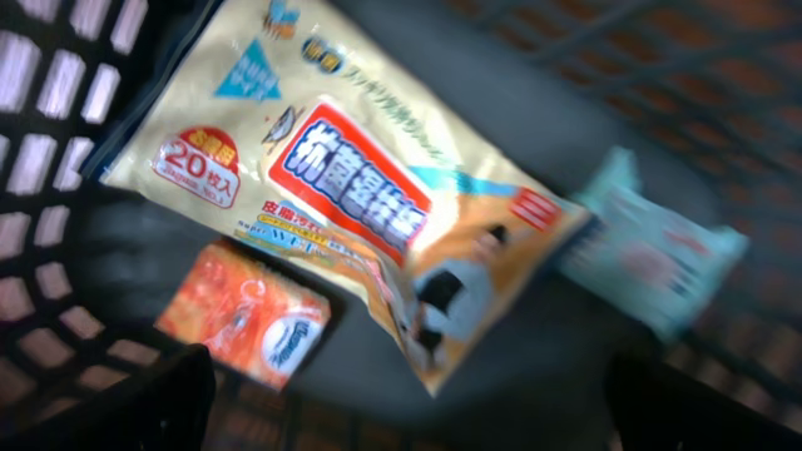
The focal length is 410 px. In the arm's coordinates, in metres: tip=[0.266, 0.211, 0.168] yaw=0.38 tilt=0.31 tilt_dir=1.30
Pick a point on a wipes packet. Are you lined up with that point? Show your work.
Wipes packet: pixel (375, 214)
Spot straight below the gripper: (358, 248)
Offset right in the image ~ 0.009 m
Offset up in the image ~ 0.016 m
Image right, in the arm's axes = (cos(yaw), sin(yaw)) = (cos(0.38), sin(0.38)) = (0.929, 0.371)
Image up, in the arm's axes = (-sin(yaw), cos(yaw)) = (-0.371, 0.929)
Move = offset right * image right + offset up * image up = 0.009 * (0.929, 0.371) + 0.016 * (-0.371, 0.929) = (0.002, 0.018) m
Goal = tip + move = (0.266, 0.211) + (0.002, 0.018) = (0.268, 0.229) m
Distance to move = sqrt(0.002**2 + 0.018**2) = 0.018 m
Lined up (within 0.02 m)? 0.018 < 0.02, so yes
